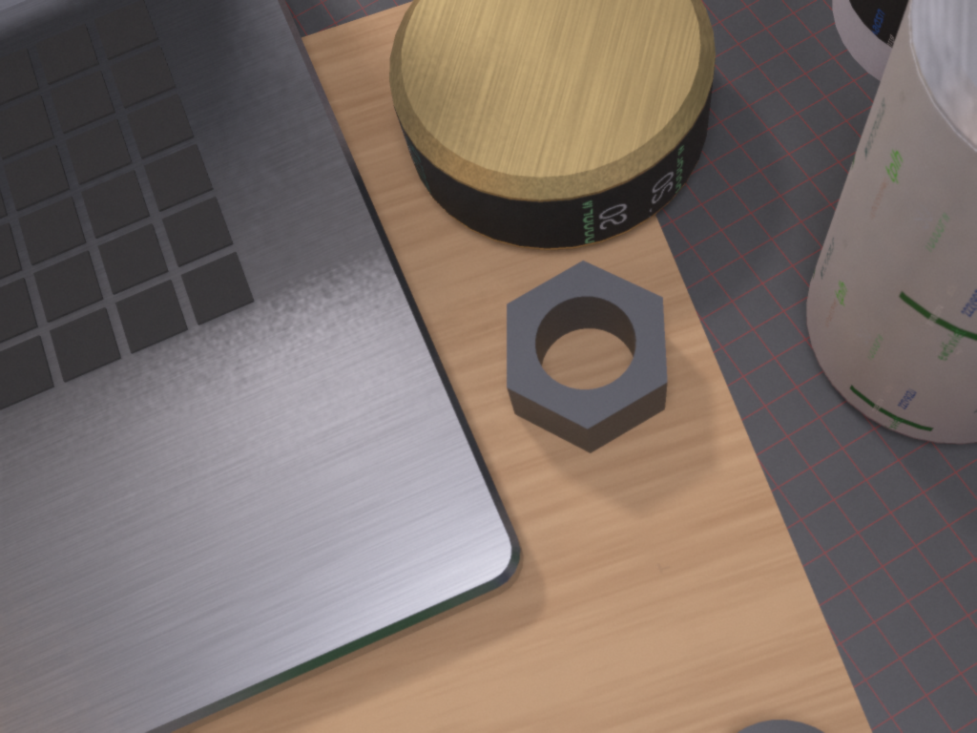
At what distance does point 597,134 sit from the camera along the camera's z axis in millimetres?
273

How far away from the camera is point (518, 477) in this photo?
0.918ft

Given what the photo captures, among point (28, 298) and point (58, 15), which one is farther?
point (58, 15)

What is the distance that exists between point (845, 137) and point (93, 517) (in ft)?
0.733

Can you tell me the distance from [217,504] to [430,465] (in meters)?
0.054

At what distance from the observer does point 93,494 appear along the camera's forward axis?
279mm

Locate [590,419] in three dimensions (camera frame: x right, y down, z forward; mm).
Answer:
(24, 13, 262)

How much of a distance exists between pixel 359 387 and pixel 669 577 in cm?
9.0

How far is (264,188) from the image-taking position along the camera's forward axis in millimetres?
306

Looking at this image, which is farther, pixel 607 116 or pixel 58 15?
pixel 58 15

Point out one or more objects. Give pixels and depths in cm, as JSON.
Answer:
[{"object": "can", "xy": [553, 112], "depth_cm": 27.7}]

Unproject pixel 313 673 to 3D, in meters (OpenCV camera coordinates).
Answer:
(-0.042, 0.073, 0.262)

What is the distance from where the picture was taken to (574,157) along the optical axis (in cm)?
27.1

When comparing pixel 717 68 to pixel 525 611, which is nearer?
pixel 525 611

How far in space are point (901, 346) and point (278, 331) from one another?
153mm

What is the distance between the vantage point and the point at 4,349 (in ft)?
0.975

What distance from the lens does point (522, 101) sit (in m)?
0.279

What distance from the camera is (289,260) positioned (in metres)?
0.297
